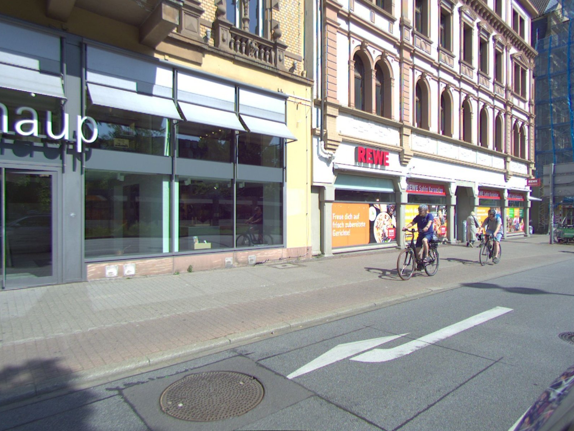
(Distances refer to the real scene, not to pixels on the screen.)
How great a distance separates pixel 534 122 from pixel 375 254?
2121 cm

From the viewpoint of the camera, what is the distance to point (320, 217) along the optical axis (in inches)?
477

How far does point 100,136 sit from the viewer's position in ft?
26.8

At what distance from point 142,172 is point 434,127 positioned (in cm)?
1379

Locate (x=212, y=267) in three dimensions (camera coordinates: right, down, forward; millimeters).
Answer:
(-1887, 1277, 9013)

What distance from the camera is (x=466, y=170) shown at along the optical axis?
63.1 feet

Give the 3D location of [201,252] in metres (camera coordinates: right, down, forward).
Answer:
(-2.14, 0.88, 8.78)

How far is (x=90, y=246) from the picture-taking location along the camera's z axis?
11.3 metres

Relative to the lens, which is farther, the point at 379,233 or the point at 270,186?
the point at 379,233

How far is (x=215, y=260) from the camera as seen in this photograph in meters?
9.05

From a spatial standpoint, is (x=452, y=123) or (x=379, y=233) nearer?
(x=379, y=233)

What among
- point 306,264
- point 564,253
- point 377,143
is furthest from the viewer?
point 564,253

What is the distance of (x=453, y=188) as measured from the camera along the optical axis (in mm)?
18252

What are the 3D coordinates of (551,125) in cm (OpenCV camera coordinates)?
(2139, -703, 2972)

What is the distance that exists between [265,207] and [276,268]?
8.93ft

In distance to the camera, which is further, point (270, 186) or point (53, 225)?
point (270, 186)

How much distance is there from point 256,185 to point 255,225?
2055 millimetres

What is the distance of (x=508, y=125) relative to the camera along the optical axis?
23.2 metres

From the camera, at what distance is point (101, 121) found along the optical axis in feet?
26.2

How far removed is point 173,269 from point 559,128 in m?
33.1

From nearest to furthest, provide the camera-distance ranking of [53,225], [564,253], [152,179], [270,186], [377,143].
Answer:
[53,225] < [152,179] < [270,186] < [377,143] < [564,253]

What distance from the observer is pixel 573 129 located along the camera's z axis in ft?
93.6

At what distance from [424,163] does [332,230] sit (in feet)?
21.7
